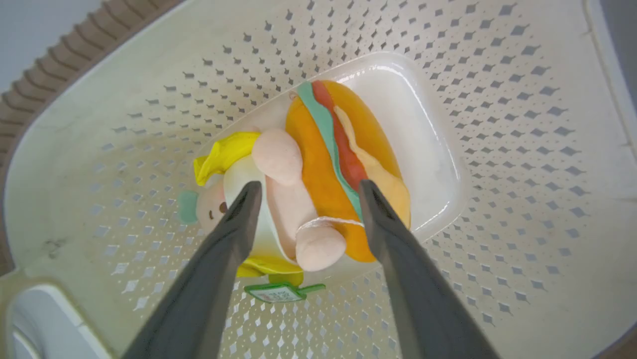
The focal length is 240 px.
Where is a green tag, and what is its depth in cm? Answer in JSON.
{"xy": [281, 292], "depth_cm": 18.8}
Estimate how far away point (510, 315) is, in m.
0.14
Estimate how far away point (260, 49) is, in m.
0.14
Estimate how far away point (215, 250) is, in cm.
7.2
